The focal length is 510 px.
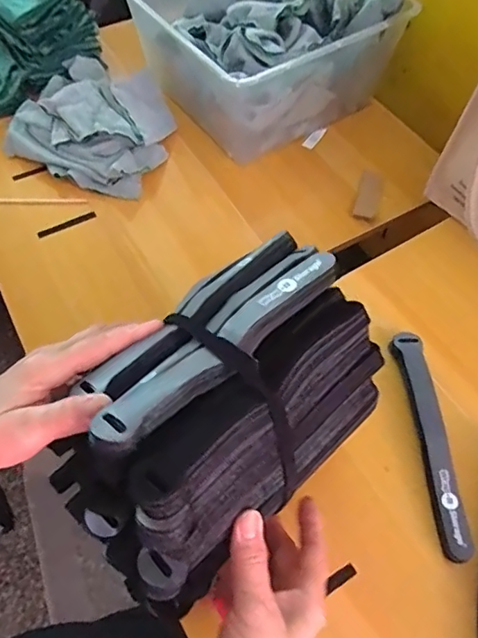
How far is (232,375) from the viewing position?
1.049 feet

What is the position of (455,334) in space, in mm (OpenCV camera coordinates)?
(224, 16, 522)

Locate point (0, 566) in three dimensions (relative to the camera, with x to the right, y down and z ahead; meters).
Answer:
(-0.422, 0.439, 0.896)

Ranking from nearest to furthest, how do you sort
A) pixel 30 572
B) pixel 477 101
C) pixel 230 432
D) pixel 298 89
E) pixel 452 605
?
pixel 230 432 → pixel 452 605 → pixel 477 101 → pixel 298 89 → pixel 30 572

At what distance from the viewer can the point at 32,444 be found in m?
0.303

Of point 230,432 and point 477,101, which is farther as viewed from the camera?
point 477,101

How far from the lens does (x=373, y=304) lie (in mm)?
522

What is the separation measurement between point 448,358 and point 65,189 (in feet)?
1.727

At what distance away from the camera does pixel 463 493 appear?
413 millimetres

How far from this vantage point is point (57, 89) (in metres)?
0.719

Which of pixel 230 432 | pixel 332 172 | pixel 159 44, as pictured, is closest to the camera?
pixel 230 432

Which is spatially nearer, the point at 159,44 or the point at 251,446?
the point at 251,446

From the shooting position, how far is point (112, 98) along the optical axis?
2.181ft

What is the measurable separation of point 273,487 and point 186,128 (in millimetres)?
568

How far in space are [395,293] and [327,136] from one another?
0.345m

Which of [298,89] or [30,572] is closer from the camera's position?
[298,89]

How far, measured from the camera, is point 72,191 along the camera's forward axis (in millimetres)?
682

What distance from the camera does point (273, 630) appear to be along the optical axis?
0.914 feet

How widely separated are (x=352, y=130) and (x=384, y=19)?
0.167 metres

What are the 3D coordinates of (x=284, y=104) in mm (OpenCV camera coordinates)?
(59, -273, 649)

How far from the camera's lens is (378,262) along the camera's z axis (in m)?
0.555

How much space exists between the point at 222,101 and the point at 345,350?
0.404 metres

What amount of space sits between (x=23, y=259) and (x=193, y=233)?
0.934 ft
